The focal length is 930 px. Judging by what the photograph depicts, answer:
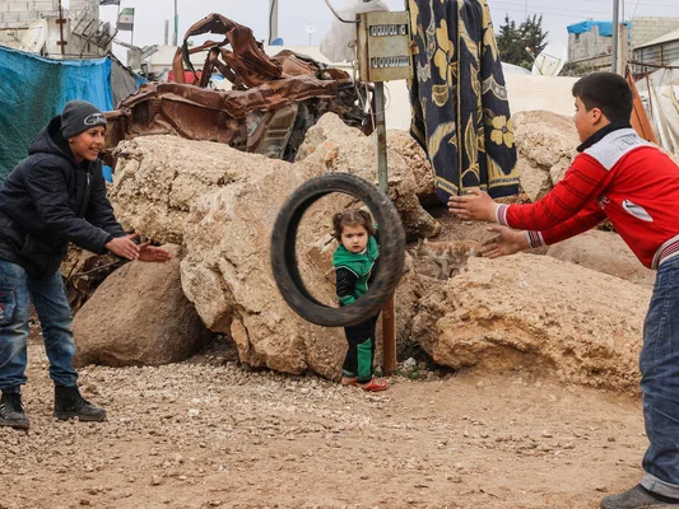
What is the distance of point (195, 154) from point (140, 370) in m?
2.10

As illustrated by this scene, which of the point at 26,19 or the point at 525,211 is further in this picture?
the point at 26,19

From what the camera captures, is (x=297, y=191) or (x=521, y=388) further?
(x=521, y=388)

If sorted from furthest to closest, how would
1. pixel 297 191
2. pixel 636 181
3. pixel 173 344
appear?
pixel 173 344
pixel 297 191
pixel 636 181

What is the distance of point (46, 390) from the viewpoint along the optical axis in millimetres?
6514

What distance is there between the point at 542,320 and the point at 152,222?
3558 millimetres

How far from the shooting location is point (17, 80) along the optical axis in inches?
390

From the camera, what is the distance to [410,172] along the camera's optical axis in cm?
830

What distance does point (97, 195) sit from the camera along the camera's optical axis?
5.62 m

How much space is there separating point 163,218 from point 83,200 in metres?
2.58

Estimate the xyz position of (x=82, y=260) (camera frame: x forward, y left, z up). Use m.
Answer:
(9.06, 2.51, -0.06)

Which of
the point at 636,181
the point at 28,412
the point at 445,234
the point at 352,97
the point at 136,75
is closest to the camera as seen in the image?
the point at 636,181

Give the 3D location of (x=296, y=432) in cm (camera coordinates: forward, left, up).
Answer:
(526, 25, -101)

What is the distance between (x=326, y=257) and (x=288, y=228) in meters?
2.09

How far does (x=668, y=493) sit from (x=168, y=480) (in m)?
2.25

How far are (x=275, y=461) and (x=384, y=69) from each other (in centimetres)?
307

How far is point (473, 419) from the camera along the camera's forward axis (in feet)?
19.1

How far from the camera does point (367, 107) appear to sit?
11.5m

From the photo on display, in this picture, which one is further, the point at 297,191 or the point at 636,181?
the point at 297,191

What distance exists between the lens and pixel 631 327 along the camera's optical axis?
21.0 feet

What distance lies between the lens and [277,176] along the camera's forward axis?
23.6 ft

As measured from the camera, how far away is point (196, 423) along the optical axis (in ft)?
17.8

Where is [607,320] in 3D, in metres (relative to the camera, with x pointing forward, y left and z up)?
(6.42, -1.86, -0.46)
